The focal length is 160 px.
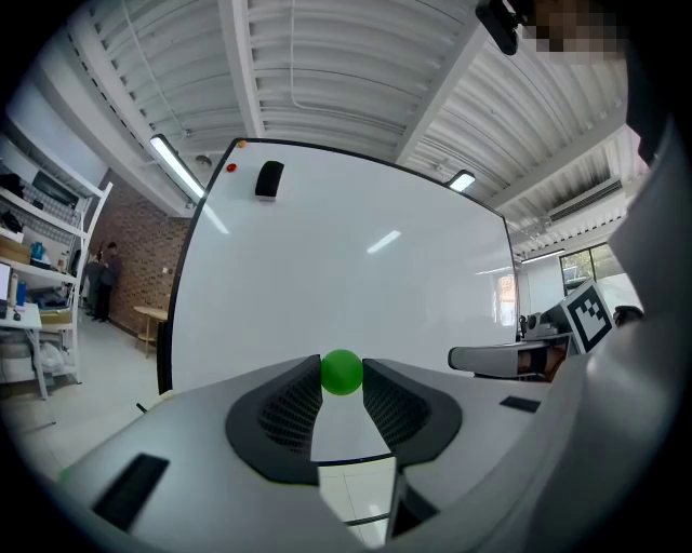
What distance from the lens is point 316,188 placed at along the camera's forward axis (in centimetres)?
40.5

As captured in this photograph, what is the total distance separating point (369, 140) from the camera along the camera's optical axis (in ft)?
4.955

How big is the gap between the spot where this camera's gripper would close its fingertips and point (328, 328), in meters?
0.250

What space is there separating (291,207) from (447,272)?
1.569 ft

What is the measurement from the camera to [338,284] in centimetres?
36.9

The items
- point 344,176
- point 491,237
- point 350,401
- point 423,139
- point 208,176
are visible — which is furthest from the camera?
point 208,176

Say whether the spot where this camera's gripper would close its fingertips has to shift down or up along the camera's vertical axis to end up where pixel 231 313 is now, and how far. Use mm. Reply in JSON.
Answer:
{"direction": "down", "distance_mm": 32}

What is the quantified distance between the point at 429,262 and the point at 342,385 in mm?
437

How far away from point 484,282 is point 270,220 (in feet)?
2.364

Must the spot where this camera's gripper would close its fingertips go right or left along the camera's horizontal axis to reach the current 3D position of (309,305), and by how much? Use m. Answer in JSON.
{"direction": "left", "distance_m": 0.085}

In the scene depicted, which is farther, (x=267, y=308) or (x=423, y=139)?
(x=423, y=139)

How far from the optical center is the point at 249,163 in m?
0.378

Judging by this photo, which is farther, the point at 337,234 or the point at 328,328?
the point at 337,234

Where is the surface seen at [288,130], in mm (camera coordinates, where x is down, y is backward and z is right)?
(-1590, -1391, -626)

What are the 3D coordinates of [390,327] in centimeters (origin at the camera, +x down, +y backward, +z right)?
(13.1, -37.9, 11.1)

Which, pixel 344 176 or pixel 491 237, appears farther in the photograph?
pixel 491 237

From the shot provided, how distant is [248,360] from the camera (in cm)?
29.5

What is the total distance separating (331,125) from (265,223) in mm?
1741

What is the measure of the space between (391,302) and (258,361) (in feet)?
1.093

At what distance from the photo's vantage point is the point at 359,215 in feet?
1.366

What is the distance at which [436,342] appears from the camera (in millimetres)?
401

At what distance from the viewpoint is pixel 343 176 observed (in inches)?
17.03

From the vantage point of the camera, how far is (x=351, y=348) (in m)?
0.350

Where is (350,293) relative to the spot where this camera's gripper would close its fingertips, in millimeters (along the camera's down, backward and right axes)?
(-10, -262, 5)

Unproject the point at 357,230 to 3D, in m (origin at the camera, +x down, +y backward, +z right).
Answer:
(-0.111, -0.406, 0.031)

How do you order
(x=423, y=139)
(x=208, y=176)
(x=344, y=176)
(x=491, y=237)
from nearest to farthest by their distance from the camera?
(x=344, y=176), (x=491, y=237), (x=423, y=139), (x=208, y=176)

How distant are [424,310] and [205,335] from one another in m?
0.535
